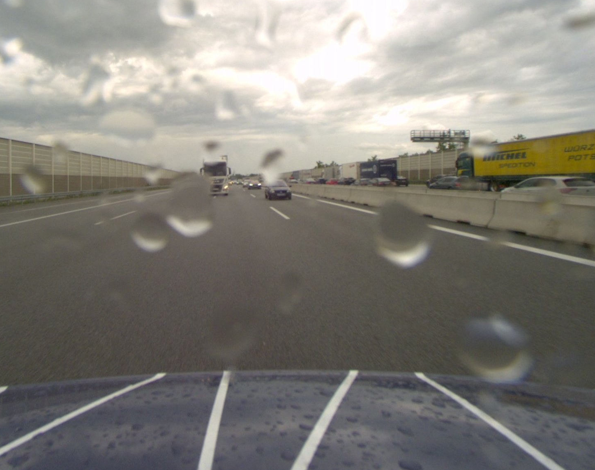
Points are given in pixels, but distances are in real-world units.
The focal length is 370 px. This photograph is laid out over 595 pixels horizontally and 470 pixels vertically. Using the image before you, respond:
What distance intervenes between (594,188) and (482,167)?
60.0ft

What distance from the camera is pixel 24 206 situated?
24883 mm

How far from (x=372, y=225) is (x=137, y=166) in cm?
7160

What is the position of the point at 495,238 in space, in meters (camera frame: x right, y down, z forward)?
(4.69, -0.01, 10.42)

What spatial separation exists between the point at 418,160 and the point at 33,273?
79.6m

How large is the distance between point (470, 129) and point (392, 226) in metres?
53.7

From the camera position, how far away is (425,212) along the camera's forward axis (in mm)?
14522

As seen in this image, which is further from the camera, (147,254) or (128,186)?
(128,186)

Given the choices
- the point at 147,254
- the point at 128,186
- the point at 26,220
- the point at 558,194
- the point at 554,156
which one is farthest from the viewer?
the point at 128,186

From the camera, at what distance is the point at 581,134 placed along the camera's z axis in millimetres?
25245

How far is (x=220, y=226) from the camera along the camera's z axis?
12769 mm

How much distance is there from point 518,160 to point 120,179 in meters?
55.6

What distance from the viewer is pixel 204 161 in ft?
122

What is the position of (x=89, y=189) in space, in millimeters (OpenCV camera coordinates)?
(-28228, -5964, 45974)

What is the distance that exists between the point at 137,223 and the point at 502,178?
28.5 m

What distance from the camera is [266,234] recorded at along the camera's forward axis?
10920 mm

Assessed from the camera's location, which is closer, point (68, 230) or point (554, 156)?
point (68, 230)

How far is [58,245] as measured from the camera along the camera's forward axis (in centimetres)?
920

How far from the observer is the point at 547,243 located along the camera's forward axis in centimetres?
936

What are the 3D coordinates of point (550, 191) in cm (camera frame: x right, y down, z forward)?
(1016, -199, 1770)

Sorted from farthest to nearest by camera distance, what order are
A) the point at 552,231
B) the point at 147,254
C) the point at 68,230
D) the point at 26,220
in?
1. the point at 26,220
2. the point at 68,230
3. the point at 552,231
4. the point at 147,254

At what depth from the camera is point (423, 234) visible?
1089 cm

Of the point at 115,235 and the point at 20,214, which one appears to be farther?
the point at 20,214
